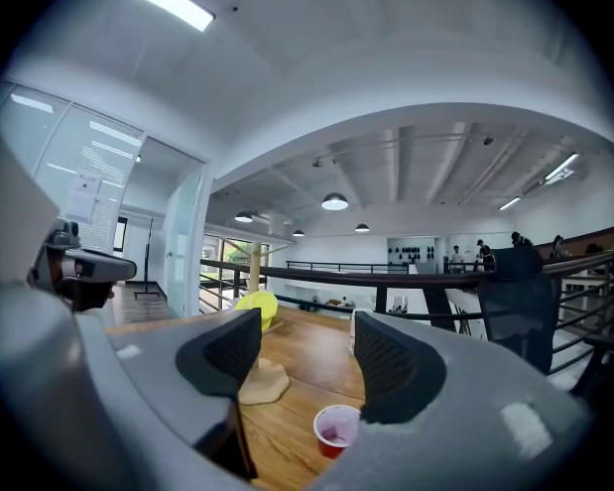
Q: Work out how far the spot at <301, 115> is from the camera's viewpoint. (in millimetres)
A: 1187 mm
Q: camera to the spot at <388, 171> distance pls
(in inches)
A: 145.1 in
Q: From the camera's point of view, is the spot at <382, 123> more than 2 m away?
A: no
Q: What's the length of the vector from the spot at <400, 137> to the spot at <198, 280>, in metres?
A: 4.344 m
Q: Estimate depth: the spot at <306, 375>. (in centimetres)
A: 31.9 cm
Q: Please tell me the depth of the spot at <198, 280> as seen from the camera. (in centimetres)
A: 166.8 cm
